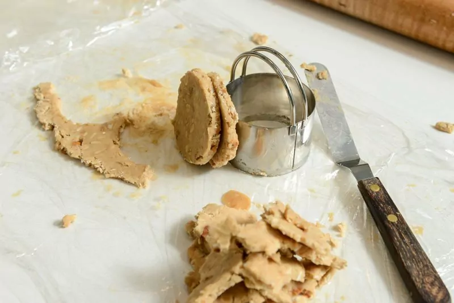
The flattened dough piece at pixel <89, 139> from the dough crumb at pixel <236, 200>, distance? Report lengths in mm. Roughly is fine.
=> 111 millimetres
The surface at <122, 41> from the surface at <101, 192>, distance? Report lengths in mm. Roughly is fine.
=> 184 millimetres
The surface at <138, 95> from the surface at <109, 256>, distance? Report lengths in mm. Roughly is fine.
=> 154 millimetres
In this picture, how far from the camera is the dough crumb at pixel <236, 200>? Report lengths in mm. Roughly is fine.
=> 430 millimetres
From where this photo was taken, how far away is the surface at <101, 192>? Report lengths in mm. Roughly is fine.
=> 434 millimetres
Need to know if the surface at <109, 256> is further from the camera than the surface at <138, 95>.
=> no
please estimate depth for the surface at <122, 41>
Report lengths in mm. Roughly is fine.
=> 575 millimetres
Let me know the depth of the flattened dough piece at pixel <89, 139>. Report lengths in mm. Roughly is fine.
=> 462 millimetres
